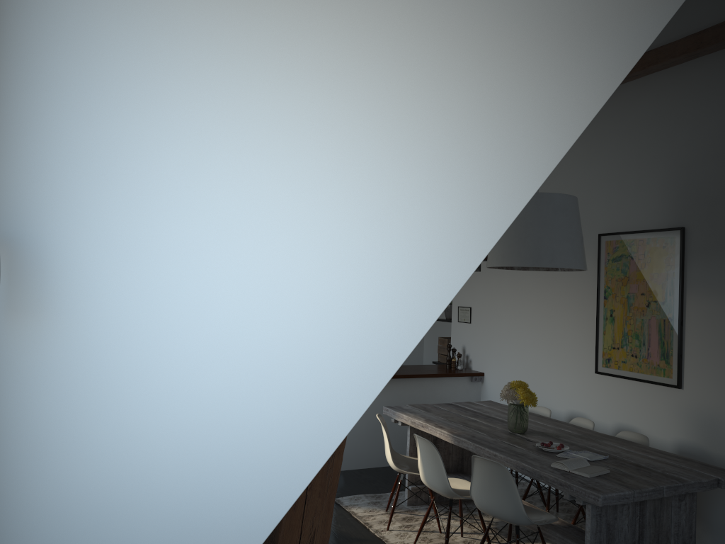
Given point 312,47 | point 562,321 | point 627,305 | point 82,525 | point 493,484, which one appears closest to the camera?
point 82,525

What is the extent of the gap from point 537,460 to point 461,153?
9.54 ft

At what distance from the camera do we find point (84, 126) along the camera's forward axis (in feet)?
3.29

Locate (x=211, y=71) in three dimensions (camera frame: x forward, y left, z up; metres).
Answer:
(1.09, 0.26, 0.35)

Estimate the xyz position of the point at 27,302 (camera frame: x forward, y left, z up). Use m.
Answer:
(0.97, 0.52, -0.05)

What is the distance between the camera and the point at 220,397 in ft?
3.58

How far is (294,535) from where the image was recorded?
1716mm

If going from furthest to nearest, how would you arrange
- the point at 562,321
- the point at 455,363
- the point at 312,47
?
the point at 455,363 → the point at 562,321 → the point at 312,47

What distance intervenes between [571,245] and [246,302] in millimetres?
3498

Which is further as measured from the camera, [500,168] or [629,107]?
[629,107]

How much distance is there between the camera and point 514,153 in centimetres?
137

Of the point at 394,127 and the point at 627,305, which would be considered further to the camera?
the point at 627,305

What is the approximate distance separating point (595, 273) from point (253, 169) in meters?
4.79

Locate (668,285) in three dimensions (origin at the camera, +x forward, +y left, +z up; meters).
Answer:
(4.69, -2.29, -0.10)

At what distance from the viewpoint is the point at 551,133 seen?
4.64 feet

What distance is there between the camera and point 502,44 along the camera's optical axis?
1358 mm

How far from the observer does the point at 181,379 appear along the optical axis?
3.49 ft

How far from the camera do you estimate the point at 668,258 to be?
4.70 metres

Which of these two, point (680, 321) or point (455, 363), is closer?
point (680, 321)

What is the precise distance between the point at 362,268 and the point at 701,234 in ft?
13.4

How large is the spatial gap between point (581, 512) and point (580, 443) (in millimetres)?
907

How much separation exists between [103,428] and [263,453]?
28cm

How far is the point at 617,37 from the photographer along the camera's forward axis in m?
1.50
